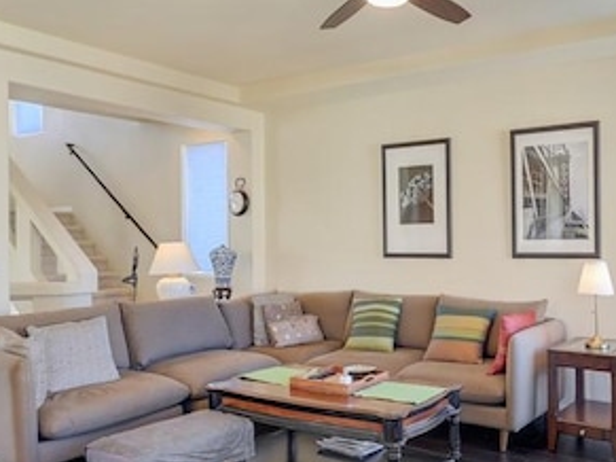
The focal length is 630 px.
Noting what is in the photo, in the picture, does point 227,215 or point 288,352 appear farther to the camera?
point 227,215

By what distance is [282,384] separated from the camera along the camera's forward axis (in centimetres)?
359

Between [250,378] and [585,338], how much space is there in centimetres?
235

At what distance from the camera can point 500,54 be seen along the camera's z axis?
4.40m

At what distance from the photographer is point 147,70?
5.52m

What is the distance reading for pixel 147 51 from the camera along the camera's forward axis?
206 inches

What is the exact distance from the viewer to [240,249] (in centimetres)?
659

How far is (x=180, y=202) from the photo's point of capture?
7652 millimetres

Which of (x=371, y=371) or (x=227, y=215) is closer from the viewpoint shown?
(x=371, y=371)

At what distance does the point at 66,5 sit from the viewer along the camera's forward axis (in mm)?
4343

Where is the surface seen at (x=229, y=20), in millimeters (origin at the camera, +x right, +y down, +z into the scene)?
(-457, -1343, 4417)

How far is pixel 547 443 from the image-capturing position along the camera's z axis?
373 centimetres

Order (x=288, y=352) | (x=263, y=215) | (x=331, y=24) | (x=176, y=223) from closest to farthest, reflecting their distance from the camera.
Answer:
(x=331, y=24), (x=288, y=352), (x=263, y=215), (x=176, y=223)

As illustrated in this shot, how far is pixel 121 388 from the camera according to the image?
13.2ft

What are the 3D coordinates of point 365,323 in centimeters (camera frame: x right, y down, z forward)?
(47, 74, 501)

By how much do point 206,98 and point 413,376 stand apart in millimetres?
3282

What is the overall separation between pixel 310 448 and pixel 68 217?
6.08 m

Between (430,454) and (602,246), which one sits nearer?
(430,454)

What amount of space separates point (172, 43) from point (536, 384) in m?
3.54

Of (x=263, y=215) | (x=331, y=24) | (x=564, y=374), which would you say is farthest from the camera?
(x=263, y=215)

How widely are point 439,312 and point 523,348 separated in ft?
3.44

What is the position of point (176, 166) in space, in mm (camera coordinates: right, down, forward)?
(-1405, -696, 7715)

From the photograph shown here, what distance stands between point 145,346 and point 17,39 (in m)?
2.18
